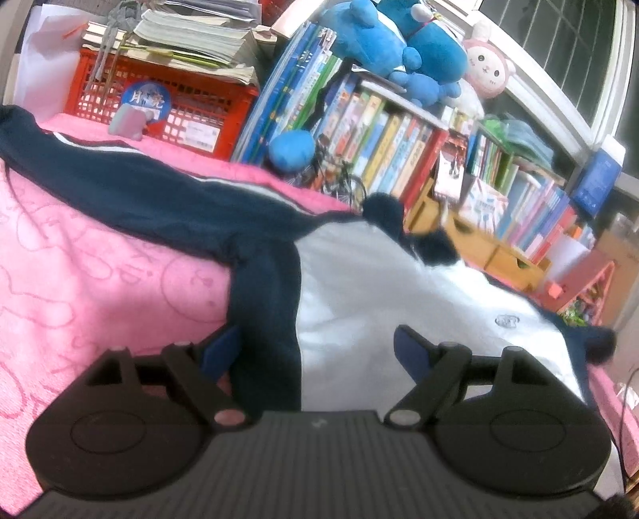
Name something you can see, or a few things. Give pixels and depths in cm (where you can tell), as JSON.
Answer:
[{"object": "pink blanket", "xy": [80, 272], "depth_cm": 13.4}, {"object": "red crate", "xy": [175, 103], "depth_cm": 40.2}, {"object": "navy-and-white jacket", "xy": [399, 295]}]

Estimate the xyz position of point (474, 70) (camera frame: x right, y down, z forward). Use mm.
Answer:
(358, -432, 517)

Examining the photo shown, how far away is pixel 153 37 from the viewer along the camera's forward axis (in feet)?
1.012

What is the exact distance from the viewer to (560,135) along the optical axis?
0.664 metres

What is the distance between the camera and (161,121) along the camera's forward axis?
1.348 ft

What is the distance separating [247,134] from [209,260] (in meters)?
0.321

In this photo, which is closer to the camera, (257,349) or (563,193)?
(257,349)

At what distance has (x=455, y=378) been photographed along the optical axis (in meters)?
0.074

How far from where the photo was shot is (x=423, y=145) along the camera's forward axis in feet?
1.765

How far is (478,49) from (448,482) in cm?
77.9

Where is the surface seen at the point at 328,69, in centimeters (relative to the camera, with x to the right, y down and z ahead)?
(1.6, -32.3, 43.7)

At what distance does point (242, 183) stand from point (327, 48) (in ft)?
0.940

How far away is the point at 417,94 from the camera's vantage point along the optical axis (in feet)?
1.628

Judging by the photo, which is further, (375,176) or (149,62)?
(375,176)

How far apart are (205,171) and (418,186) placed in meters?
0.391

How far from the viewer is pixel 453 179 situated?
1.837ft

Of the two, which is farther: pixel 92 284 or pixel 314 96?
pixel 314 96

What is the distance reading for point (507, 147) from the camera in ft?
1.940
